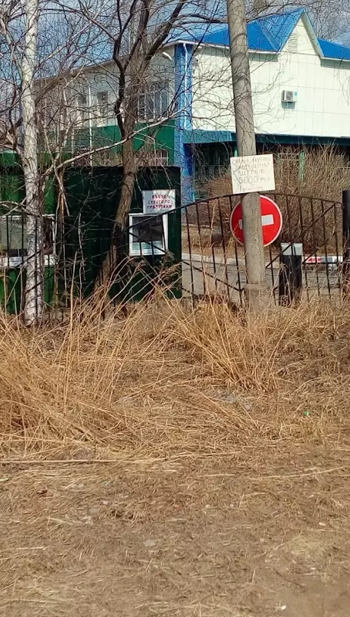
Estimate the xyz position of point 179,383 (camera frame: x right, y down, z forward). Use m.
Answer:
(0.03, 0.55, 5.14)

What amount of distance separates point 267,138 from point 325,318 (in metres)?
18.2

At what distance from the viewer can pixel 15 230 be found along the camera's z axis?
7.57m

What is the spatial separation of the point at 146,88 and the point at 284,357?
337cm

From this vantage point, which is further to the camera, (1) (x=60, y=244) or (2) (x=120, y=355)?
(1) (x=60, y=244)

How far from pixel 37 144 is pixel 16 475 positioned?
12.1 feet

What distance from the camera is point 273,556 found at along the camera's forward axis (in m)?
3.20

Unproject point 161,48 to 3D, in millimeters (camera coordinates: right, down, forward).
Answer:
(-139, -2707, 7195)

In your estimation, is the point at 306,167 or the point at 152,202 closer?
the point at 152,202

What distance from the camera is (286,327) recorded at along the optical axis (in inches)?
230

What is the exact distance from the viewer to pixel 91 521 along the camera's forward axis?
3.59 metres

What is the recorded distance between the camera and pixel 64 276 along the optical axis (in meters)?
6.55

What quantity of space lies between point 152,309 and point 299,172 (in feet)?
36.6

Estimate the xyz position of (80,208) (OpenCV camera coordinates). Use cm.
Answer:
(-106, -114, 790)

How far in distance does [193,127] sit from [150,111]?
3.22 feet

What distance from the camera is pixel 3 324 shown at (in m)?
5.55

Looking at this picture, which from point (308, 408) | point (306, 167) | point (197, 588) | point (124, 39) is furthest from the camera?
point (306, 167)

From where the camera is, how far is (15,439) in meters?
4.45

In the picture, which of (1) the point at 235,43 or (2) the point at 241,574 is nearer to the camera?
(2) the point at 241,574

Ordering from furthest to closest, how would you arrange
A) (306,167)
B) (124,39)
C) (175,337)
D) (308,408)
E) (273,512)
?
(306,167) → (124,39) → (175,337) → (308,408) → (273,512)

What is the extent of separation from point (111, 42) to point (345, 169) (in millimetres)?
11252

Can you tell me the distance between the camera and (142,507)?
3.68 m

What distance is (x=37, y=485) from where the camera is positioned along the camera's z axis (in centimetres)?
397
